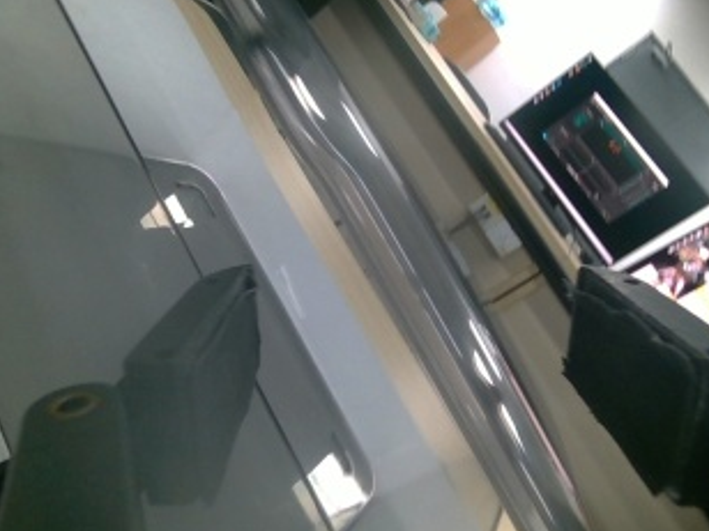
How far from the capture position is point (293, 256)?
35.0cm

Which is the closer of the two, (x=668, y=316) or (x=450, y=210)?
(x=668, y=316)

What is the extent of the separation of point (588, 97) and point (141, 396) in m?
1.76

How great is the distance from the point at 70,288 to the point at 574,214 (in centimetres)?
162.4

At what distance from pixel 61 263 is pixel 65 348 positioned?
0.127 feet

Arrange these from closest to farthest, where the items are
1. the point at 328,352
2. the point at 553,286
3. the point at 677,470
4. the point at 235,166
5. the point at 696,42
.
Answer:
the point at 677,470
the point at 328,352
the point at 235,166
the point at 553,286
the point at 696,42

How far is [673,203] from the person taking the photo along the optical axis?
1.45 meters

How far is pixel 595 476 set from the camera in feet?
4.34

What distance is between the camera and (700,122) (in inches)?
140.65

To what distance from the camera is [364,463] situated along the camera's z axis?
279 millimetres

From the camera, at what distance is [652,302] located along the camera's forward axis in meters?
0.08

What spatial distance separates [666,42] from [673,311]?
14.529 ft

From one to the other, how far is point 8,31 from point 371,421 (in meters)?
0.26

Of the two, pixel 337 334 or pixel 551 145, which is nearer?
pixel 337 334

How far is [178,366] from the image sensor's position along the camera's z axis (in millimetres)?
68

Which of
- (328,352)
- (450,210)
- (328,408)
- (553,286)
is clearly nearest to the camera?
(328,408)

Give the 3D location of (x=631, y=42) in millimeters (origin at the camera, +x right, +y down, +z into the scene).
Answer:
(2064, -1663, 3626)

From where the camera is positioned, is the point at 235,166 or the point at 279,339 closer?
the point at 279,339

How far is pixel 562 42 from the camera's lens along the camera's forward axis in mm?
3799

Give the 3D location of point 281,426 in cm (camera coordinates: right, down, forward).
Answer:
(-3.6, 7.9, 24.8)

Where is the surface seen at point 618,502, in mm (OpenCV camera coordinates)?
(704, 634, 1303)

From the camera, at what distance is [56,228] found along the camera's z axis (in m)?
0.21

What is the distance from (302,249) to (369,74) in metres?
1.26
